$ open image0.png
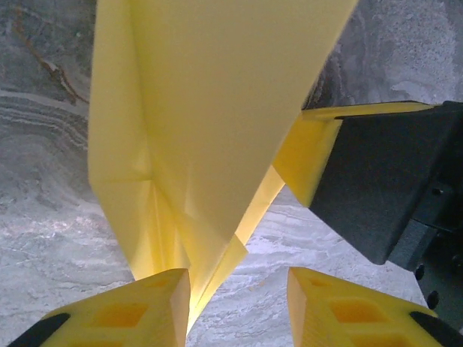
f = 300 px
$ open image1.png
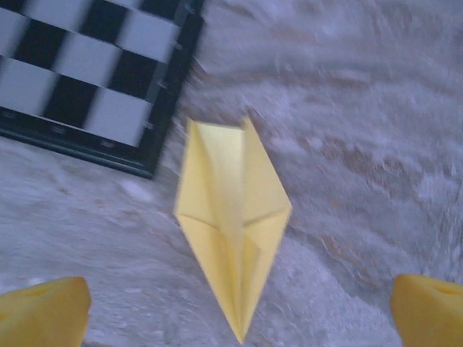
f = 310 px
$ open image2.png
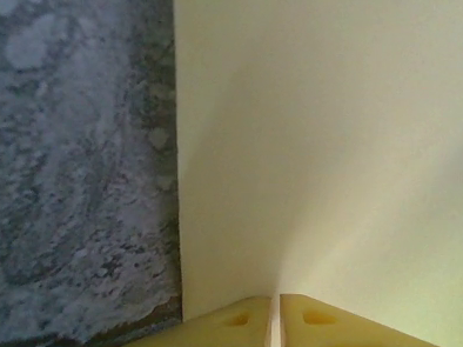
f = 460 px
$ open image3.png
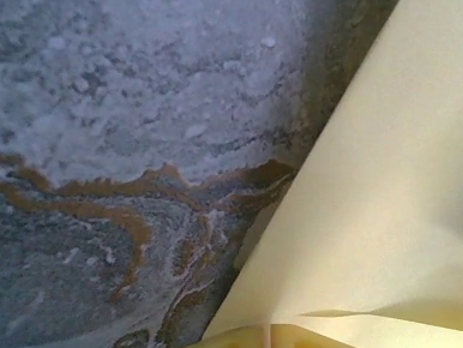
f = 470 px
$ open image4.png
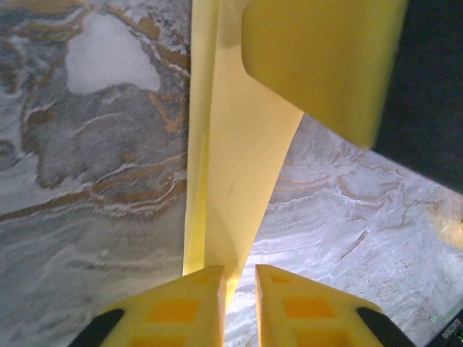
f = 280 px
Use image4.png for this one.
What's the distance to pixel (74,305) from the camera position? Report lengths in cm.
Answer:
around 7.9 cm
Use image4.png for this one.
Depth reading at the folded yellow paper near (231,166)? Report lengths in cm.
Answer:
around 9.2 cm
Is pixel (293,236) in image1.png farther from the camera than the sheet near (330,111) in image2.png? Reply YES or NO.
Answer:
YES
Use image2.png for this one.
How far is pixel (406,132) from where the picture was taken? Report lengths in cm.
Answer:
around 9.3 cm
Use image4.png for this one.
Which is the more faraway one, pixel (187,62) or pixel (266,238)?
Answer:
pixel (266,238)
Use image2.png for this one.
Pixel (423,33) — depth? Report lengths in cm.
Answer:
around 7.8 cm
